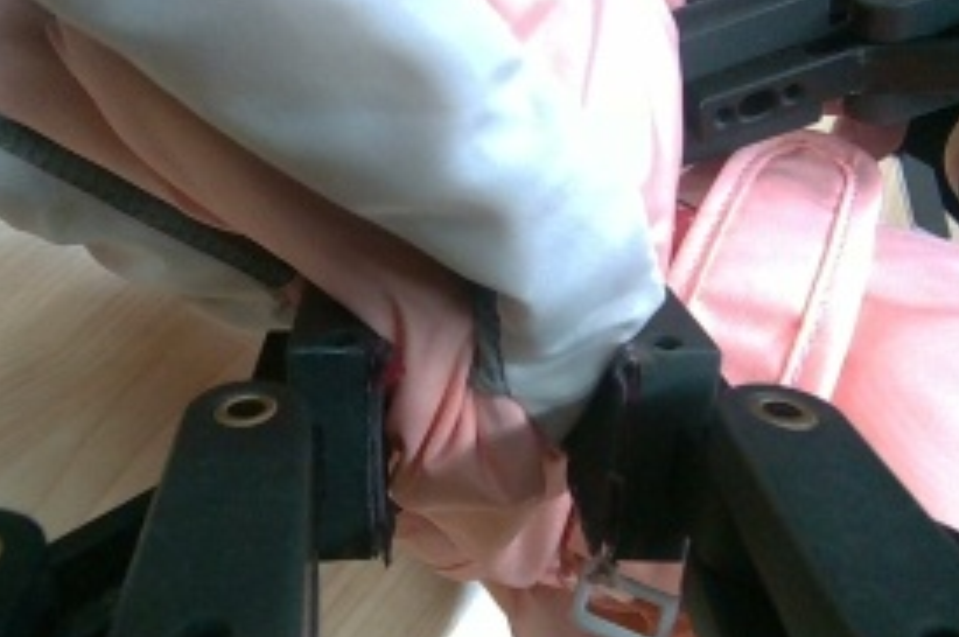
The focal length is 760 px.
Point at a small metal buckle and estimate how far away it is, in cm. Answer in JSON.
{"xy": [603, 575], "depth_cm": 9.1}
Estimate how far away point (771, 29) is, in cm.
9.3
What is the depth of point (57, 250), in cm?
18.6
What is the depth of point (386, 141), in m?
0.06
